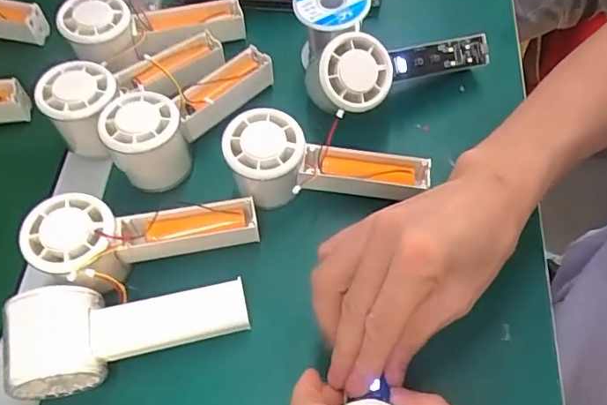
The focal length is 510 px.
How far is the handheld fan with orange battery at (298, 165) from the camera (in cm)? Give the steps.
Edge pixels: (228, 123), (427, 187)
Real span ≈ 15.8 cm
Apparent span = √((427 - 228)² + (187 - 123)²) = 209 px
Distance = focal length · real span / apparent span = 510 · 15.8 / 209 = 38.6 cm
